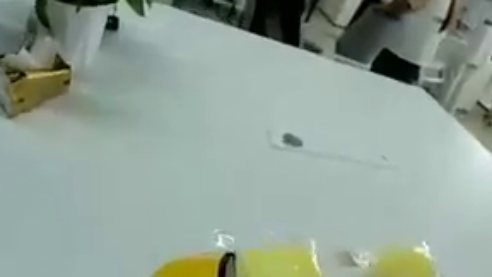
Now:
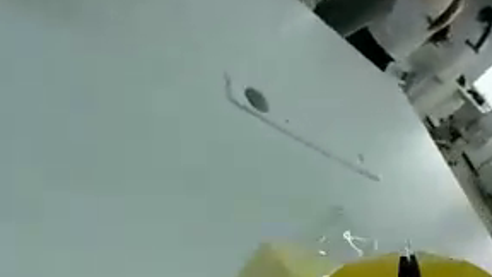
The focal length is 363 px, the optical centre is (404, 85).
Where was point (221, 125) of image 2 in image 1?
[273, 162]
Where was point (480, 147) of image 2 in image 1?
out of view
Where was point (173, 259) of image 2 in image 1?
[260, 239]
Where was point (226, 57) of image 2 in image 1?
[264, 118]
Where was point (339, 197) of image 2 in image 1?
[369, 186]
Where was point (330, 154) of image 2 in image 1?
[358, 160]
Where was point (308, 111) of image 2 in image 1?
[336, 136]
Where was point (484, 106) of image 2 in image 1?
out of view
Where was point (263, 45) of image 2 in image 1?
[290, 100]
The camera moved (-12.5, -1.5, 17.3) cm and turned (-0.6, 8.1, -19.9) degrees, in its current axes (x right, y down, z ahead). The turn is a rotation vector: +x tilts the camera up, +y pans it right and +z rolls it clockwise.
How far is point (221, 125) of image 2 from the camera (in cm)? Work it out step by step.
Same point in image 1: (273, 162)
Lens distortion: too large to triangulate
Depth ≈ 35.3 cm
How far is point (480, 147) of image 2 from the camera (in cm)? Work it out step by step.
Same point in image 1: out of view, so can't triangulate
Depth ≈ 490.7 cm
